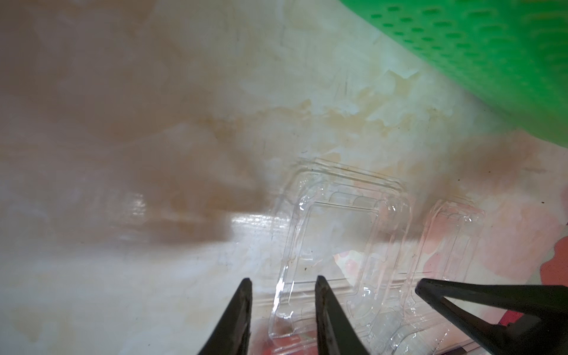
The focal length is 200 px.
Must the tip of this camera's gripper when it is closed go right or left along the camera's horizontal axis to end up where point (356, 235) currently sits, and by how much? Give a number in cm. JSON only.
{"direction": "right", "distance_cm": 5.8}

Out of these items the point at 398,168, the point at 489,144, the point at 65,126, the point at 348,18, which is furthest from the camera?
the point at 489,144

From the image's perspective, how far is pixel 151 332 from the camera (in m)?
0.11

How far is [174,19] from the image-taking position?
73mm

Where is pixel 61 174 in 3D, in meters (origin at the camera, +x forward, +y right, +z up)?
(0.075, -0.084, 0.000)

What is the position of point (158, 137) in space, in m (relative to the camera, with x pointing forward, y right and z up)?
(0.084, -0.052, 0.014)

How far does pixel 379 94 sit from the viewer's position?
0.12 metres

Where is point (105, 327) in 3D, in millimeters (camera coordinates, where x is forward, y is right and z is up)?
(101, -89, -73)

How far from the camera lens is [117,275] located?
9.5cm

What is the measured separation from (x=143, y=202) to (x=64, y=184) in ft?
0.09

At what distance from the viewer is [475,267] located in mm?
279

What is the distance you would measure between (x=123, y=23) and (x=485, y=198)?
1.078 ft

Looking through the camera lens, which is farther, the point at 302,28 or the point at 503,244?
the point at 503,244

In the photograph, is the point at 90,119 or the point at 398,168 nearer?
the point at 90,119

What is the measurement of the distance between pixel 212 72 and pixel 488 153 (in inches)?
10.02

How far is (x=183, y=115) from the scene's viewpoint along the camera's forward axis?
0.277ft

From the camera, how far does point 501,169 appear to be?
0.700 feet

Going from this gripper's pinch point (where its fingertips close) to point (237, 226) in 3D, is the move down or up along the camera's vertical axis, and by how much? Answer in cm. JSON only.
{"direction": "up", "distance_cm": 2.3}

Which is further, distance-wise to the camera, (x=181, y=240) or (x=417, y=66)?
(x=417, y=66)

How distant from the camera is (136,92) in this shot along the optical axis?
7.6 cm

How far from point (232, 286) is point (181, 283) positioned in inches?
1.18

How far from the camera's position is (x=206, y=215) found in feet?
0.34

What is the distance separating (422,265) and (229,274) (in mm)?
211

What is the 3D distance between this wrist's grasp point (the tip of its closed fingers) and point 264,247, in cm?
3.2

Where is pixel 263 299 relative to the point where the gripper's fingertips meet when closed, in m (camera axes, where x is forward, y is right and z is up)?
(0.043, -0.012, -0.031)

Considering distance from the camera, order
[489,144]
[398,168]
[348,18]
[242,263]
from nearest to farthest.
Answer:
1. [348,18]
2. [242,263]
3. [398,168]
4. [489,144]

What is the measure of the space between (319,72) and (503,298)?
0.19 m
